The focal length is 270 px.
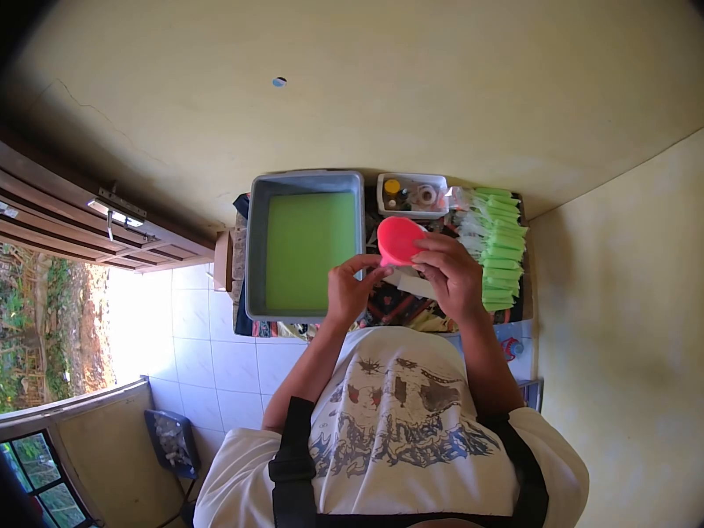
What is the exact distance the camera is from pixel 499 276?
709 millimetres

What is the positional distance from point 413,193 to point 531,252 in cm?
88.5

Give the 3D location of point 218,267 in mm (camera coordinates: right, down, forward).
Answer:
(-636, 15, 1179)

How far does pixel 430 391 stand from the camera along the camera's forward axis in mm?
363

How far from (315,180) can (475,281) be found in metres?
0.53

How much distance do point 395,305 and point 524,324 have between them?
2.870ft

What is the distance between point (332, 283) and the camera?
0.44m

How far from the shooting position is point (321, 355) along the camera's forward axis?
16.50 inches

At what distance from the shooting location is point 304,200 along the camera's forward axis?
2.785ft

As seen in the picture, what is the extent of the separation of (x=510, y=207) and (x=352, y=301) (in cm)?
66.1

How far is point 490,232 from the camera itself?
0.72 metres

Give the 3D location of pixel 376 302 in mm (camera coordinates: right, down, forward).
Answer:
(70, 111, 779)

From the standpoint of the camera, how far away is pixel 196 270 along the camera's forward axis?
1.51 meters

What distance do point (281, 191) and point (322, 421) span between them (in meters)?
0.65

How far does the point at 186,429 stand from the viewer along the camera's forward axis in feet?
4.13

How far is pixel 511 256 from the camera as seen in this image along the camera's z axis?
2.296 ft

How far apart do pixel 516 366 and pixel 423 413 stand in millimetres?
1202

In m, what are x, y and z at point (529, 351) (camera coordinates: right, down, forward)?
(0.875, 0.436, 1.082)
